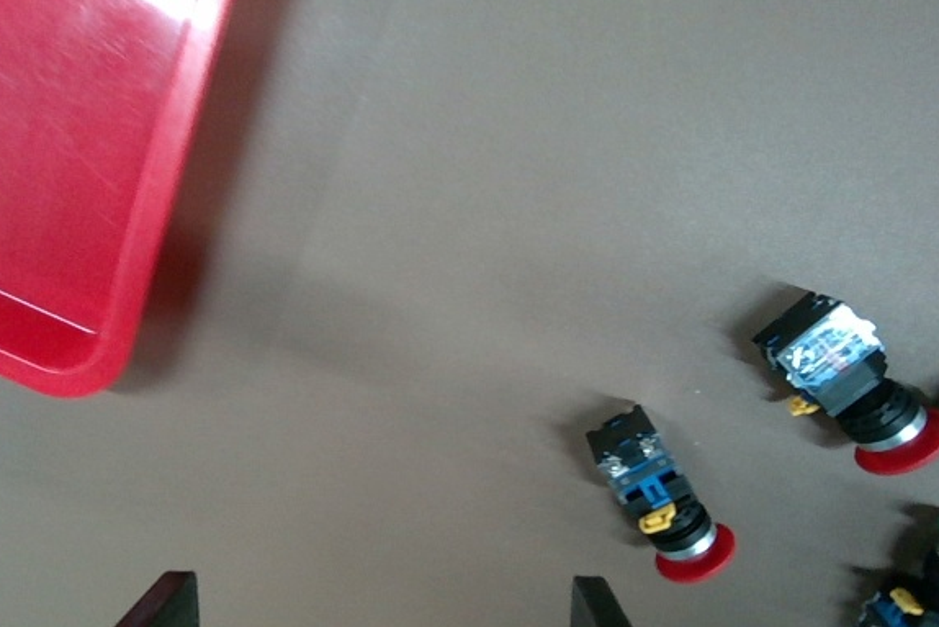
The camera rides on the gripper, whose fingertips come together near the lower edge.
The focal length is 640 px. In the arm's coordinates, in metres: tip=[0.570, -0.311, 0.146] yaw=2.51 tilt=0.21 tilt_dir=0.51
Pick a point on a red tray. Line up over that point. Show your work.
Red tray: pixel (51, 89)
Spot straight below the gripper: (432, 413)
Offset right in the image ≈ -0.164 m
Offset up in the image ≈ 0.151 m
Image right, in the arm's axes = (cos(yaw), sin(yaw)) = (cos(2.51), sin(2.51)) = (-0.807, 0.590)
Image up, in the arm's axes = (-sin(yaw), cos(yaw)) = (-0.590, -0.807)
Move = offset right × image right + offset up × image up = -0.164 × (-0.807, 0.590) + 0.151 × (-0.590, -0.807) = (0.043, -0.219) m
Goal = tip + move = (0.570, -0.311) + (0.043, -0.219) = (0.613, -0.530) m
Distance to move = √(0.043² + (-0.219)²) = 0.223 m
Already lined up (within 0.02 m)? 0.223 ≥ 0.02, so no
